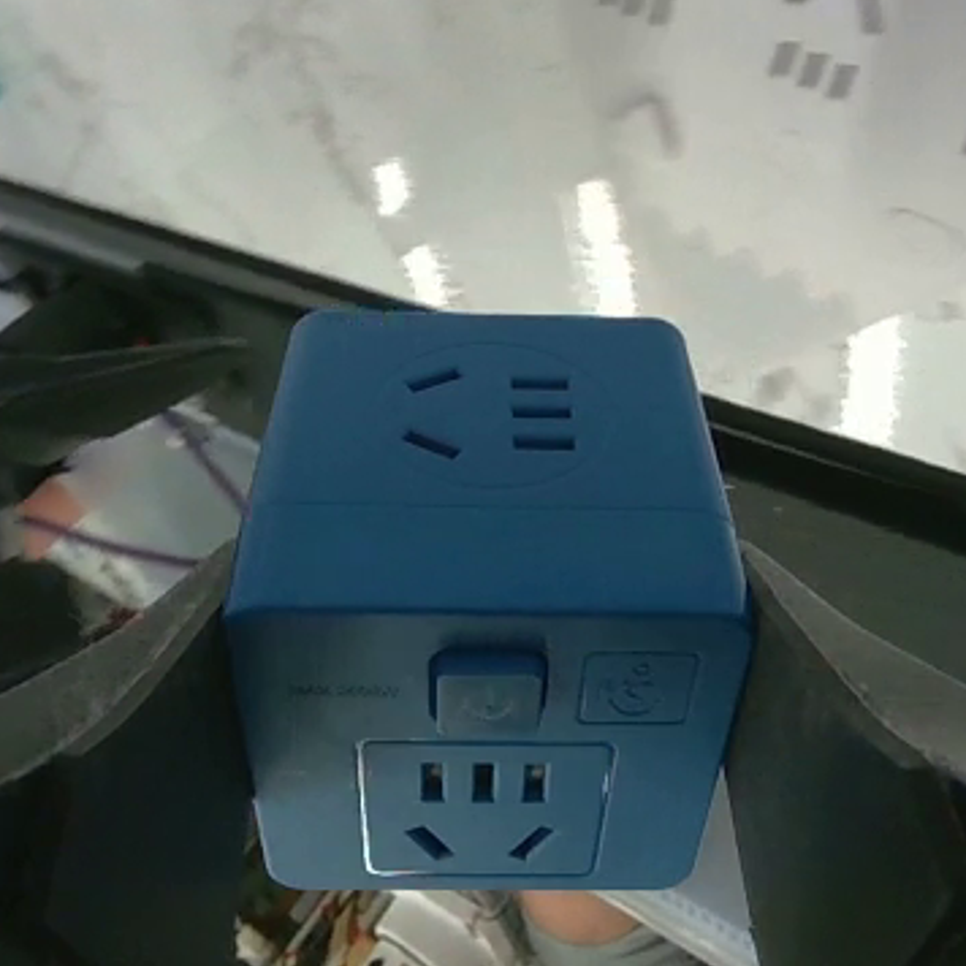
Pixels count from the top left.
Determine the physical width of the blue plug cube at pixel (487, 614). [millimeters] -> about 56 millimeters
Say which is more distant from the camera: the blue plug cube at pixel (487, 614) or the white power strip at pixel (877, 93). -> the white power strip
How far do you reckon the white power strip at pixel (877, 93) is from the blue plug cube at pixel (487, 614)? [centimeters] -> about 14.9 centimeters
